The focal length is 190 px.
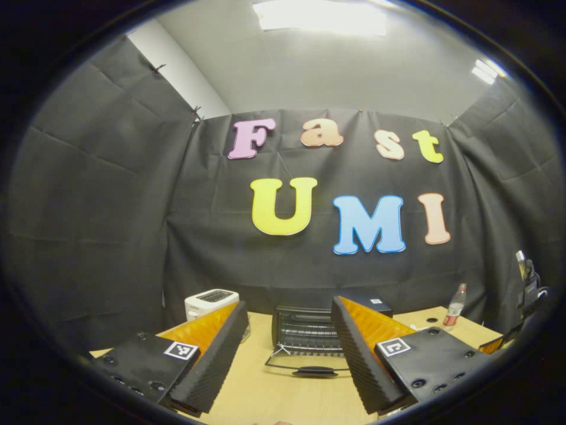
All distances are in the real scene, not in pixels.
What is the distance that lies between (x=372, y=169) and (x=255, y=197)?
0.68m

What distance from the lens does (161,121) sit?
36.50 inches

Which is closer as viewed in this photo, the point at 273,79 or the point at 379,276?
the point at 379,276

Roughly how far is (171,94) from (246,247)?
140.3 cm

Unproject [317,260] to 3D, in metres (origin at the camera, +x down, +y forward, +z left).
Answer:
(0.256, 0.850, -0.162)

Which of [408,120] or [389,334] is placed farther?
[408,120]

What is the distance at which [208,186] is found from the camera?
1.05 metres

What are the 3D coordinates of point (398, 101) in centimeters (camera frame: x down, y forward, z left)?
(-171.7, 174.9, -155.1)

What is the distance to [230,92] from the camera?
2.17 m

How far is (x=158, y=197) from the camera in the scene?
0.88 m

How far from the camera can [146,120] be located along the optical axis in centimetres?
79.9

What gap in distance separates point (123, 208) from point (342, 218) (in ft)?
3.58

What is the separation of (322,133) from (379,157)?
0.40 meters

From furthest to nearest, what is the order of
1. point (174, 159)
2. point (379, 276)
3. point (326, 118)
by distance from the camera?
point (326, 118) → point (174, 159) → point (379, 276)

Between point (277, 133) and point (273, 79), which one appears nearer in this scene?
point (277, 133)

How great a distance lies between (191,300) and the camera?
525 mm

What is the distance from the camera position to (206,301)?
54.1 cm

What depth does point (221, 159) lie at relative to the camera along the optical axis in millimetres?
1127

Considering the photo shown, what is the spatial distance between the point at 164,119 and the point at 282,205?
105.7 centimetres

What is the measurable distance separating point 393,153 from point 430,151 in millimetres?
336

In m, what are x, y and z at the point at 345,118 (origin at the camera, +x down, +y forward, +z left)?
(-0.759, 1.131, -0.437)

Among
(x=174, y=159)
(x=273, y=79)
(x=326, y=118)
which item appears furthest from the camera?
(x=273, y=79)

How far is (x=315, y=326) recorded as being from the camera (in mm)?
597
